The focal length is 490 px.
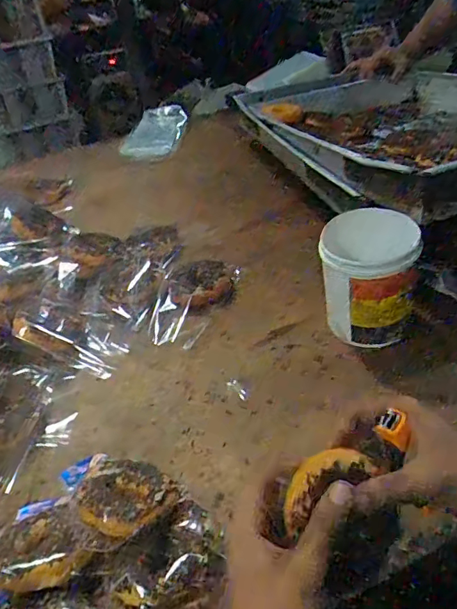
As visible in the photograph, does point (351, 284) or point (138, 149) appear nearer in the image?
point (351, 284)

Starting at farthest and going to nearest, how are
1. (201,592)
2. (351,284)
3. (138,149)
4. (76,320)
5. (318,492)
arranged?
(138,149)
(76,320)
(351,284)
(201,592)
(318,492)

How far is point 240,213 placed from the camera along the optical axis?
3.914 ft

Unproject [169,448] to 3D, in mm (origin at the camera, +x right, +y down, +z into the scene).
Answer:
(-61, 149, 505)

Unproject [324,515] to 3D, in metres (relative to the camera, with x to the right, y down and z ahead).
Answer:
(0.055, 0.122, 0.282)

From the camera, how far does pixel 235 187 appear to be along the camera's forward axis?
44.93 inches

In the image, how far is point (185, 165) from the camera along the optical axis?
1.147 meters

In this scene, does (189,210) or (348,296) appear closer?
(348,296)

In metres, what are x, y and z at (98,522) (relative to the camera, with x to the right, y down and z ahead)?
(-0.106, 0.177, 0.396)

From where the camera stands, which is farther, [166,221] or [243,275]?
[166,221]

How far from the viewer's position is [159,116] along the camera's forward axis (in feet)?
4.239

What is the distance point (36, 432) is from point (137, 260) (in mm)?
294

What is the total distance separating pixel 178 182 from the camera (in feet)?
3.883

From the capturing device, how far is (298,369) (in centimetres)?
57.3

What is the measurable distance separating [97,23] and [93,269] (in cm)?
77.4

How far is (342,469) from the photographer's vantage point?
0.311 metres

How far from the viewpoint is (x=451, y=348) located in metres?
0.552

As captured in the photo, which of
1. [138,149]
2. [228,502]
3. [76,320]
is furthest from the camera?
[138,149]

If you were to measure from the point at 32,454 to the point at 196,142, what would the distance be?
0.798m

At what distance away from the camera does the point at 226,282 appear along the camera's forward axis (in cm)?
69.8

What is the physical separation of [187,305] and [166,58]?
80.6 cm

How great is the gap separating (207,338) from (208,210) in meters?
0.626

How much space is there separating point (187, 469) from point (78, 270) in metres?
0.359
